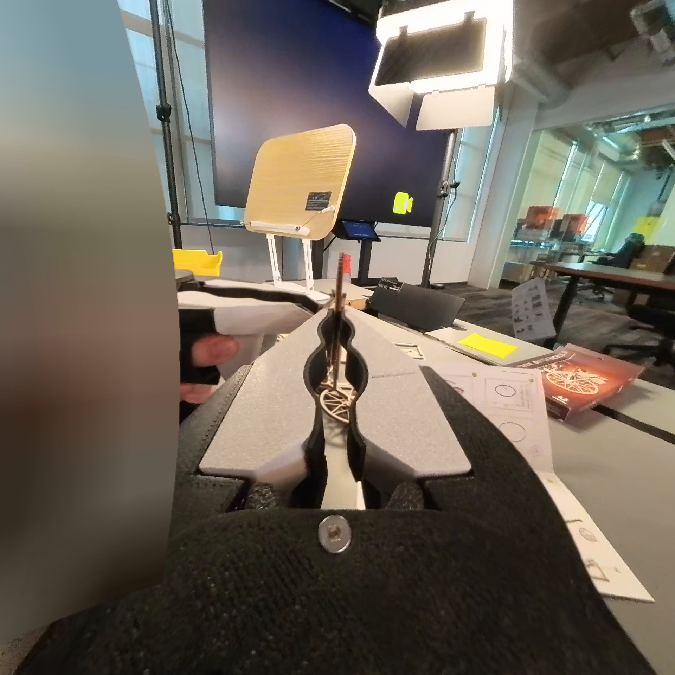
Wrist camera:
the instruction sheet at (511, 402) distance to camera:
25.5 cm
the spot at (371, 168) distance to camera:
179.6 cm
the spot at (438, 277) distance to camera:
487.3 cm
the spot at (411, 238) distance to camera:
422.0 cm
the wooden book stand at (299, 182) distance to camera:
65.7 cm
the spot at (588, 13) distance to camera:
298.7 cm
